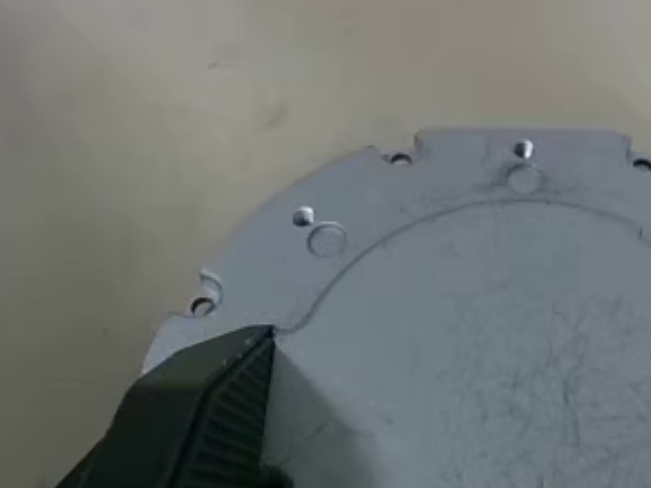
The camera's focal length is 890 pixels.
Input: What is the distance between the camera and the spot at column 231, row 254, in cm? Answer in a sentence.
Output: The range from the camera to the spot at column 231, row 254 is 10.7 cm.
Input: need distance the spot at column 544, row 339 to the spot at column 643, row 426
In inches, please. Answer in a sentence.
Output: As the crow flies, the spot at column 544, row 339 to the spot at column 643, row 426 is 0.5 in.
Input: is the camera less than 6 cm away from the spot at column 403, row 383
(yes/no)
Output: No.
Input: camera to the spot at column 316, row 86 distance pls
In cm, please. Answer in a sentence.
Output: The depth of the spot at column 316, row 86 is 16.0 cm.
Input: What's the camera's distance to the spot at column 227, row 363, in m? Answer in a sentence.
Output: The camera is separated from the spot at column 227, row 363 by 0.085 m.
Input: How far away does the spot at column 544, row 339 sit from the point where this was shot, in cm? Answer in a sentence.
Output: The spot at column 544, row 339 sits 9.3 cm from the camera.
